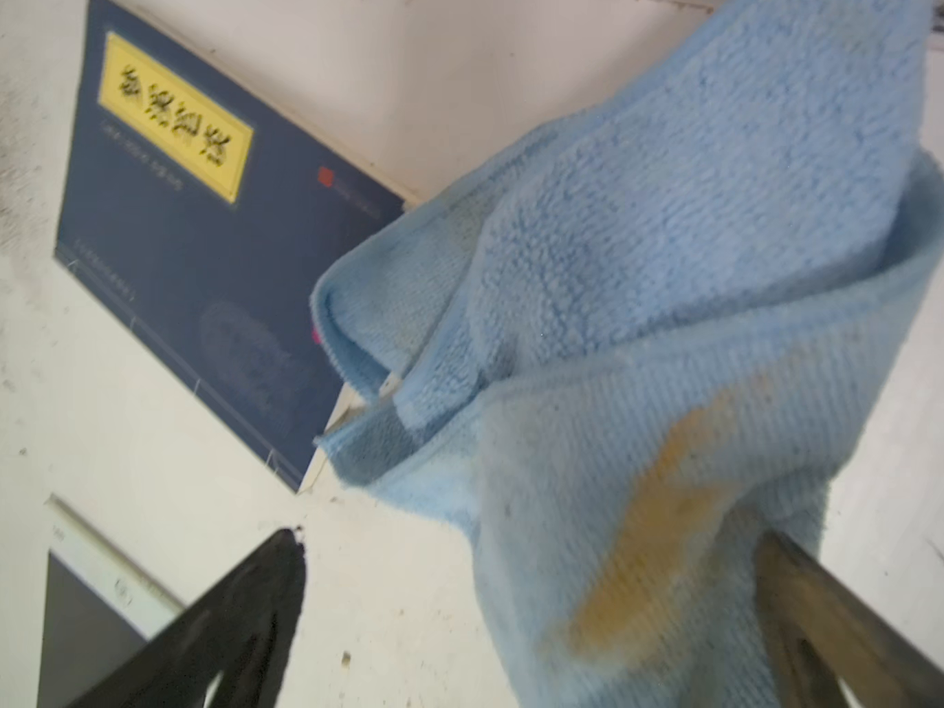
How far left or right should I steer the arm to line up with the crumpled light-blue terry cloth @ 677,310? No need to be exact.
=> Right 3cm.
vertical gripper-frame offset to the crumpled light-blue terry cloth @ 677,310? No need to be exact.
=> Up 4cm.
